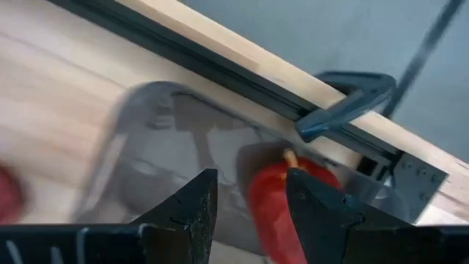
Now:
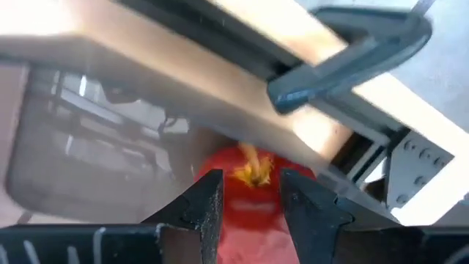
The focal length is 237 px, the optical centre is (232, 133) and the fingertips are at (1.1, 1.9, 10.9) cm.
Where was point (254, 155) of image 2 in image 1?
[295, 162]
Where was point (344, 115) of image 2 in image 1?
[351, 143]
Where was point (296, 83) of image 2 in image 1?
[314, 120]
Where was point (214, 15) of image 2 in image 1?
[254, 79]
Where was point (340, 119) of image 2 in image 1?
[349, 146]
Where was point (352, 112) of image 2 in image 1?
[357, 141]
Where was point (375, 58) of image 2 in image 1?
[363, 102]
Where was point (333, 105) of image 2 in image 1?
[342, 136]
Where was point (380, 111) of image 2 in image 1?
[378, 139]
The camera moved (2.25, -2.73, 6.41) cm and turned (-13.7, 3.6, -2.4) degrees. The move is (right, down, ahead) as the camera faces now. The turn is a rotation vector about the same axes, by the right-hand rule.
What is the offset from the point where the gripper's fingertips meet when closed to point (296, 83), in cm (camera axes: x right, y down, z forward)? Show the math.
In image 1: (314, 120)
Lens distortion: small
Without the rotation = (314, 120) rotated by (13.7, -3.6, 2.4) degrees = (302, 65)
Parallax in y = 65 − 83 = -18 px
Pixels from centre = 65 − 133 = -68 px
Depth = (focal length × move down − pixels from centre × move ahead) ÷ parallax = (237 × (-2.73) − (-68) × 6.41) ÷ (-18) = (-647.01 − (-435.88)) ÷ (-18) = -211.13 ÷ (-18) = 11.7 cm
Right of the camera = (x − centre x) × depth ÷ focal length = (296 − 232) × 11.7 ÷ 237 = 3.2 cm
Down from the camera = (y − centre y) × depth ÷ focal length = (83 − 133) × 11.7 ÷ 237 = -2.5 cm
From the fingertips = (right, down, depth) − fingertips = (3.2, -2.5, 11.7) − (1.1, 1.9, 10.9) = (2.1, -4.4, 0.8) cm
Is that point where the fingertips would close? no
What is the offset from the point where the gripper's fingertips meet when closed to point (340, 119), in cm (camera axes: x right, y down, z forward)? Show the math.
In image 1: (349, 146)
Lens distortion: small
Without the rotation = (349, 146) rotated by (13.7, -3.6, 2.4) degrees = (333, 94)
Parallax in y = 94 − 119 = -25 px
Pixels from centre = 94 − 133 = -39 px
Depth = (focal length × move down − pixels from centre × move ahead) ÷ parallax = (237 × (-2.73) − (-39) × 6.41) ÷ (-25) = (-647.01 − (-249.99)) ÷ (-25) = -397.02 ÷ (-25) = 15.9 cm
Right of the camera = (x − centre x) × depth ÷ focal length = (340 − 232) × 15.9 ÷ 237 = 7.2 cm
Down from the camera = (y − centre y) × depth ÷ focal length = (119 − 133) × 15.9 ÷ 237 = -0.9 cm
From the fingertips = (right, down, depth) − fingertips = (7.2, -0.9, 15.9) − (1.1, 1.9, 10.9) = (6.1, -2.8, 5.0) cm
Is that point where the fingertips would close? no
